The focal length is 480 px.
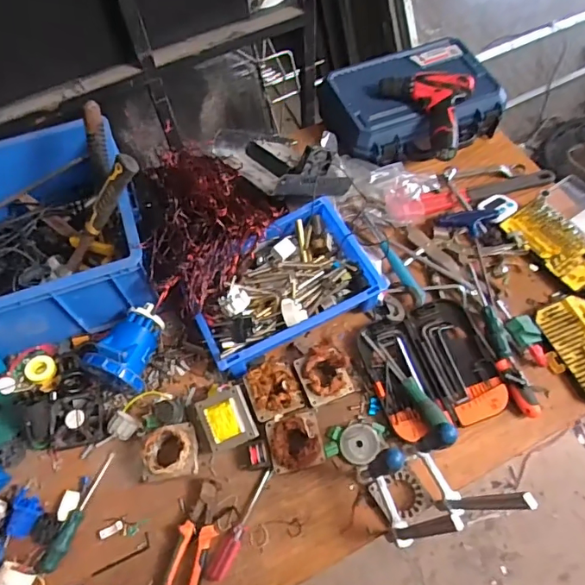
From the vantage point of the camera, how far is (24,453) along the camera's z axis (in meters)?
0.792

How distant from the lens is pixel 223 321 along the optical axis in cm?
82.7

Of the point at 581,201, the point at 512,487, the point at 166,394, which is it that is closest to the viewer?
the point at 166,394

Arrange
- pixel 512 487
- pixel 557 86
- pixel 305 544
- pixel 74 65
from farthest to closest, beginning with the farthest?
pixel 557 86 > pixel 512 487 > pixel 74 65 > pixel 305 544

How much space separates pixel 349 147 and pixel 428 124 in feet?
0.553

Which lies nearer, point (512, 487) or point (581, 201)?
point (581, 201)

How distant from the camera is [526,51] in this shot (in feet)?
6.470

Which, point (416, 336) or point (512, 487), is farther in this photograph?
point (512, 487)

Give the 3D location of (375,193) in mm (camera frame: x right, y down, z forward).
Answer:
(173, -205, 1004)

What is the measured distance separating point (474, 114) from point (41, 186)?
93.7 cm

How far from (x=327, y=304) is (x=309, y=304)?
0.104ft

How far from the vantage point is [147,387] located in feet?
2.768

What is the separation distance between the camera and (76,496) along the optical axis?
29.85 inches

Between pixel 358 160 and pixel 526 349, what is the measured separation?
48.8 cm

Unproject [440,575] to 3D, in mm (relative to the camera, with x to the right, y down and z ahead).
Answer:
(402, 768, 1316)

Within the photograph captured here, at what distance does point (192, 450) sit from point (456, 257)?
59.5 cm

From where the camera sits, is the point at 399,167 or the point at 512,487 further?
the point at 512,487

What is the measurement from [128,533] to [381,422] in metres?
0.428

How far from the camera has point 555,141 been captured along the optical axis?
204.4cm

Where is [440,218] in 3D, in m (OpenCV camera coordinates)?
(0.301, -0.150, 0.985)

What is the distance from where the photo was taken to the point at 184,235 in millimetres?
774

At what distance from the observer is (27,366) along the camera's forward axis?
838 millimetres

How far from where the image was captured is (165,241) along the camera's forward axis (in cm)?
76.9
